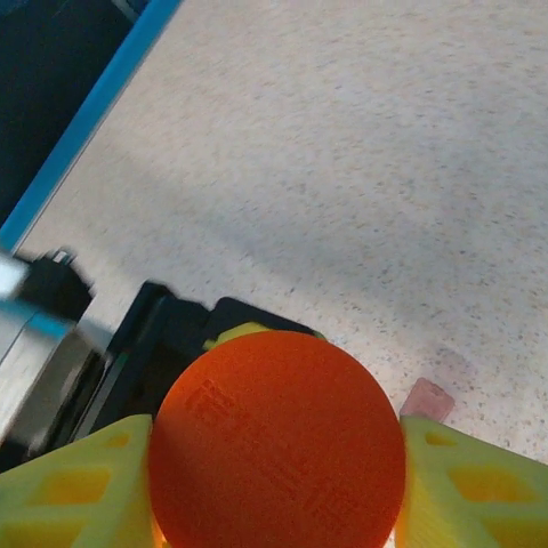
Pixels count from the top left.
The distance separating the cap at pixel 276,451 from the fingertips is 1.8 cm.
